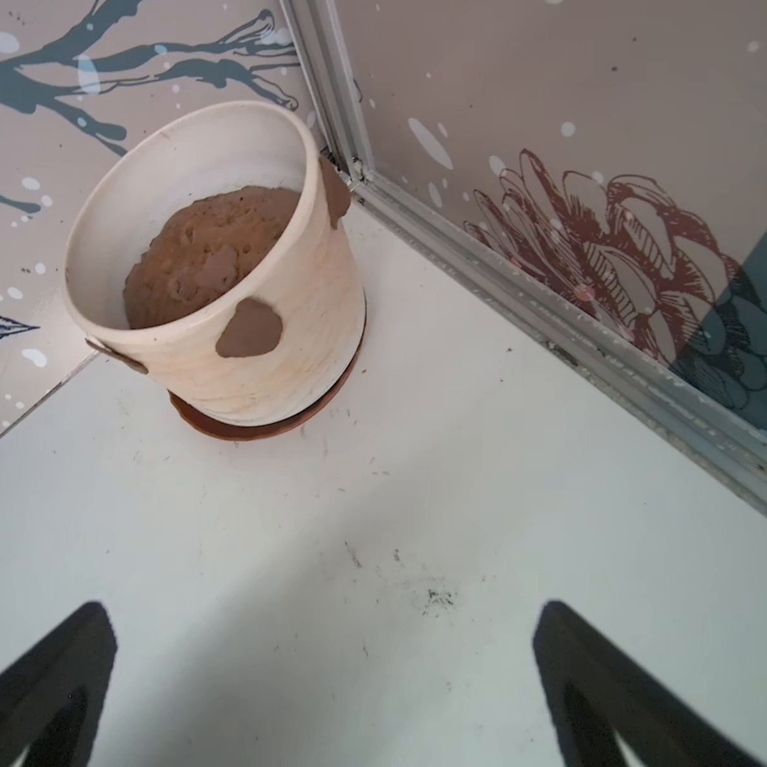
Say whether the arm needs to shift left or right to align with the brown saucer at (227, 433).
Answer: Left.
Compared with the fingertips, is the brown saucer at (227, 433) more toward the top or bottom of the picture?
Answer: Top.
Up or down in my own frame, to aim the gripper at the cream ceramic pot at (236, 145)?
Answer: Up.
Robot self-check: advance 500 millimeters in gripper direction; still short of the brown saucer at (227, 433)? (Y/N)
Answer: N.
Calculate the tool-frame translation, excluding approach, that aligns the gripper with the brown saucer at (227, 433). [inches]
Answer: Left by 3.4 inches; down by 5.0 inches.
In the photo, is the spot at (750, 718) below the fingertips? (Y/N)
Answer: Y.
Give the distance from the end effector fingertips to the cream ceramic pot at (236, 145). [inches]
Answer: 14.3 inches.
